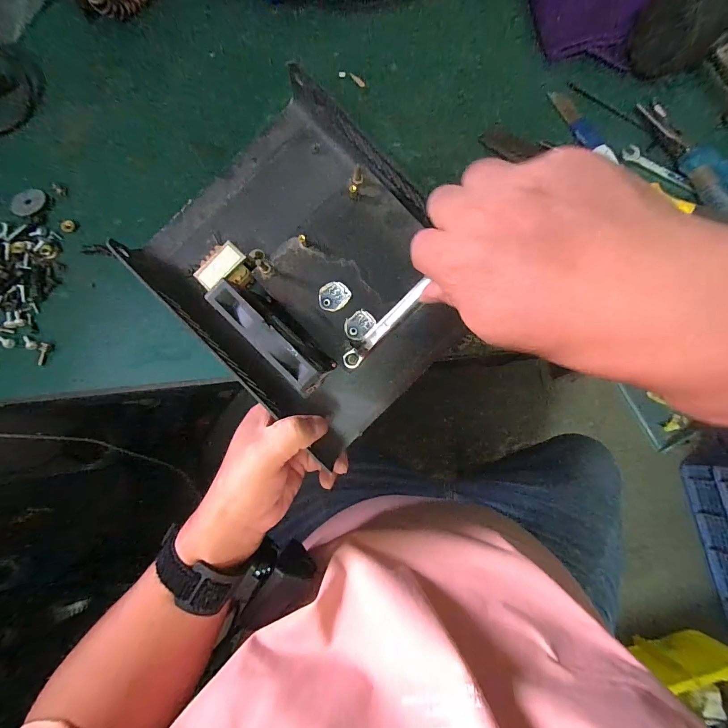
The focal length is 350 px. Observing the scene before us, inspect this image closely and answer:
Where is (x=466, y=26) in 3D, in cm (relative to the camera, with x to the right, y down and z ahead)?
(10.6, -35.1, 36.5)

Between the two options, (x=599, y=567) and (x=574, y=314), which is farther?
(x=599, y=567)

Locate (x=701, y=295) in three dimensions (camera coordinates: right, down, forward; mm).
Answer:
(103, -21, 107)

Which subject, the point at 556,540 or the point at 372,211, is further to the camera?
the point at 556,540

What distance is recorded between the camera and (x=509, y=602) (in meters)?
0.253

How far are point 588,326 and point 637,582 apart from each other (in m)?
1.491

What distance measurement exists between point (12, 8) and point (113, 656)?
0.587 meters

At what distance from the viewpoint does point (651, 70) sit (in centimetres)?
33.2

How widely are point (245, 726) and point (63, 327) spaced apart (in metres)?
0.303

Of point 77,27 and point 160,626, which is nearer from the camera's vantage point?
point 160,626

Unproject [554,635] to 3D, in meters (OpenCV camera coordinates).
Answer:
(0.126, 0.180, 0.233)

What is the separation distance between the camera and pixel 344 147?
27.5 cm

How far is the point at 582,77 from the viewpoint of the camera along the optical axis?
34.6cm

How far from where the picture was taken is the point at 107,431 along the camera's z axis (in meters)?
0.802

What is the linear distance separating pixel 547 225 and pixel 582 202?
1.4 cm

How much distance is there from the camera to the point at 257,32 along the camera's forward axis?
1.179 feet

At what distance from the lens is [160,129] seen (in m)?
0.329

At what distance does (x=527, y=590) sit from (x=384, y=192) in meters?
0.306

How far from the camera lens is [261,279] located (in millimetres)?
244

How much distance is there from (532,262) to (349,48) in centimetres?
36.7

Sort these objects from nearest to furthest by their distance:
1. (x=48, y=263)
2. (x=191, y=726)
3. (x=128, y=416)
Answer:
(x=191, y=726) < (x=48, y=263) < (x=128, y=416)

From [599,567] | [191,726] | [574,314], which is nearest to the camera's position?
[574,314]

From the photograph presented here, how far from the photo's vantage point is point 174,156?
0.322 metres
